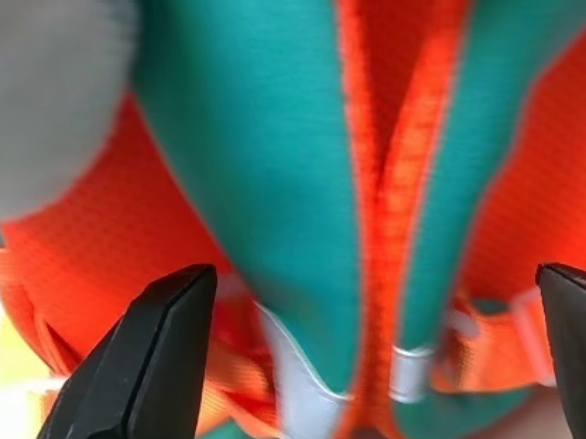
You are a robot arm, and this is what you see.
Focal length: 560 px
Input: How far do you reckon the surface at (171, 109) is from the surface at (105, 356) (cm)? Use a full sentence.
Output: As the crow flies, the surface at (171, 109) to the surface at (105, 356) is 4.8 cm.
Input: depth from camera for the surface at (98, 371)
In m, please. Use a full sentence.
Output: The surface at (98, 371) has a depth from the camera of 0.087 m.
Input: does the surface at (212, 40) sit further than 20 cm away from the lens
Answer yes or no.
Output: no
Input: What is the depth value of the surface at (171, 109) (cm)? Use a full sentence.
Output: In camera coordinates, the surface at (171, 109) has a depth of 11.0 cm.
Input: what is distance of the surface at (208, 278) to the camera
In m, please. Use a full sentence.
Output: Relative to the camera, the surface at (208, 278) sits at a depth of 0.121 m.
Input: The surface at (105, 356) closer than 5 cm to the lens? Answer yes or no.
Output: no
